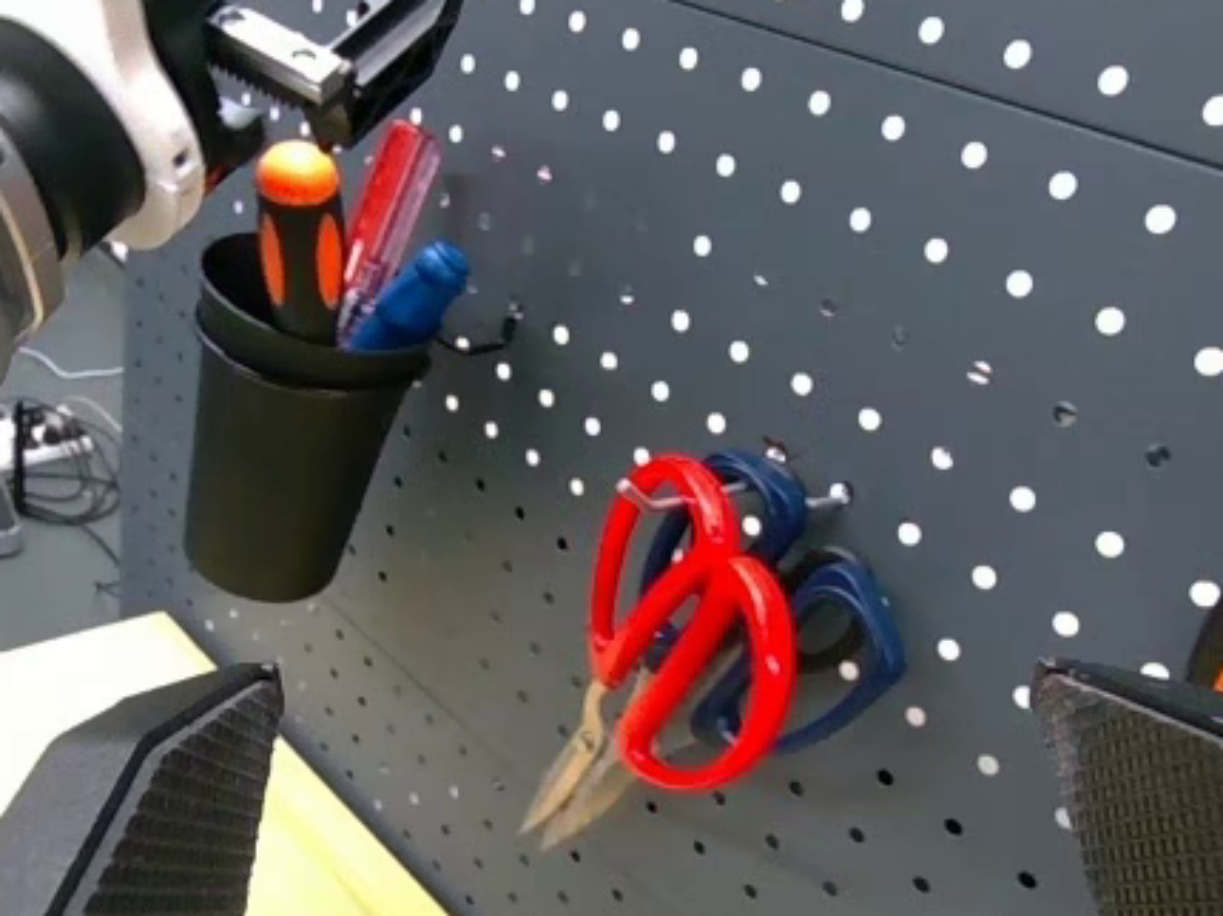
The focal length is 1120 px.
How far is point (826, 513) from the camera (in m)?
0.32
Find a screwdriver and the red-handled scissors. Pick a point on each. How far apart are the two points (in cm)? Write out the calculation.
Screwdriver: pixel (294, 174), depth ≈ 32.3 cm
Red-handled scissors: pixel (732, 587), depth ≈ 31.0 cm
Offset across the image ≈ 17.3 cm
Depth offset = 32.3 − 31.0 = 1.3 cm
Total distance = √(offset across the image² + depth offset²) = √(17.3² + 1.3²) = 17.3 cm
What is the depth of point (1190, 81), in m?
0.23
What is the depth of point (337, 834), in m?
0.56
